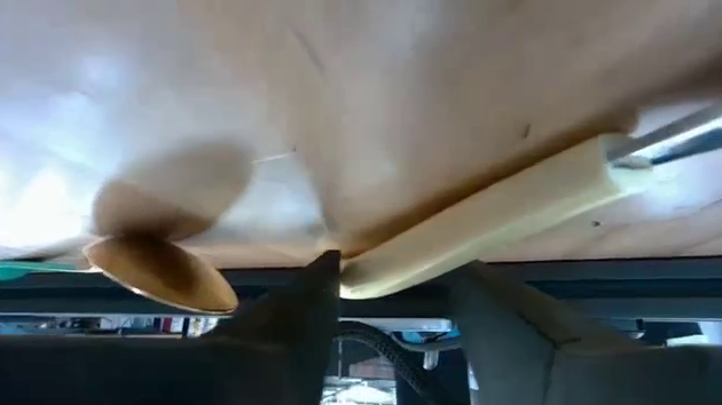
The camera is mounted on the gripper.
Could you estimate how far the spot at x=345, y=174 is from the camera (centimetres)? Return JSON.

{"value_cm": 6.3}

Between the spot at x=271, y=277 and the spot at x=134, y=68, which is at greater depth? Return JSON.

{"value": "spot at x=271, y=277"}

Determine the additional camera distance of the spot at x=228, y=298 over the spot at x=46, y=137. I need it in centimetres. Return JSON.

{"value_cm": 6.8}

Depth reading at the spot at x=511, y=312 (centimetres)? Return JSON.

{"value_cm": 6.8}

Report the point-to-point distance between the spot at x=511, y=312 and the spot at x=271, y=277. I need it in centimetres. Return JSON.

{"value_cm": 11.3}

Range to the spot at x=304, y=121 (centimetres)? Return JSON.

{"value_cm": 4.9}

